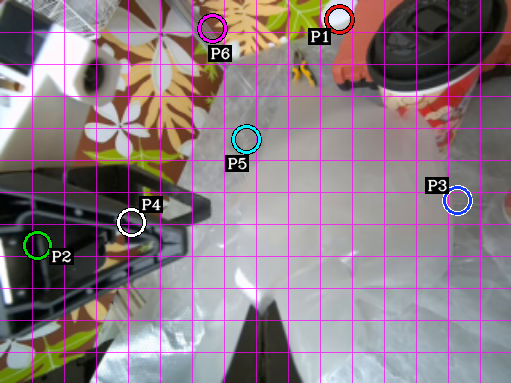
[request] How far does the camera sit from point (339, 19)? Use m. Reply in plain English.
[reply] As far as I can tell, point (339, 19) is 0.493 m from the camera.
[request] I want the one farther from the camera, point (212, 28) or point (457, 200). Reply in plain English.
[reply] Depth comparison of point (212, 28) and point (457, 200): the farther is point (212, 28).
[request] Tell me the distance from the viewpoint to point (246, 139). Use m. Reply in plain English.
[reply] The depth of point (246, 139) is 0.529 m.
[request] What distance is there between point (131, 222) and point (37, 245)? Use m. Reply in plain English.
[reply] From point (131, 222) to point (37, 245) it is 0.039 m.
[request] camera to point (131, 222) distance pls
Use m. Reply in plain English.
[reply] From the lens, point (131, 222) is about 0.103 m away.
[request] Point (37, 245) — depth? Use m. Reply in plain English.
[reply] The camera depth at point (37, 245) is 0.096 m.
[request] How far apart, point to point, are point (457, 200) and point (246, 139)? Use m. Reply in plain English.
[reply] As the crow flies, point (457, 200) to point (246, 139) is 0.401 m.
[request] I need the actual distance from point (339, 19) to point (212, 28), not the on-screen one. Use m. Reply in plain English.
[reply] The real-world distance between point (339, 19) and point (212, 28) is approximately 0.384 m.
